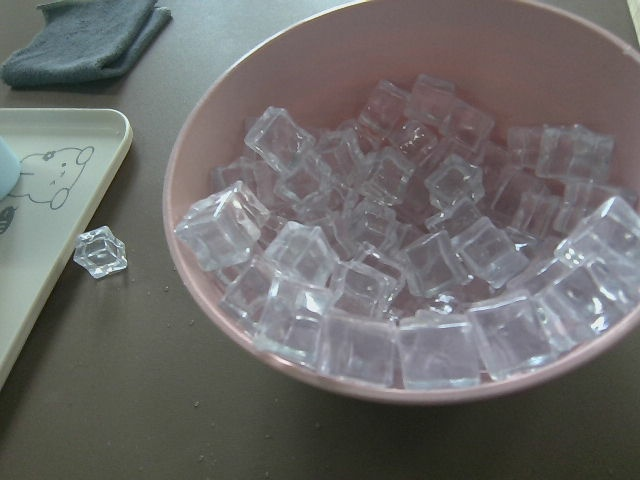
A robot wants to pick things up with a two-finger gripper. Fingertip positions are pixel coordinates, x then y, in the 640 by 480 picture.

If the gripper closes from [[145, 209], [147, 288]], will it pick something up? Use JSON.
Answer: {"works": false, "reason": "misses"}

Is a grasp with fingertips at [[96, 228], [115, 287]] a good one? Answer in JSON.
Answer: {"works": true}

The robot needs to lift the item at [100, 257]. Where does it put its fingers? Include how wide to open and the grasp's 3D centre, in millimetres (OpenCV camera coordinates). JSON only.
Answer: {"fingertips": [[70, 271], [138, 244]], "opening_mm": 46, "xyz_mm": [-137, 10, 294]}

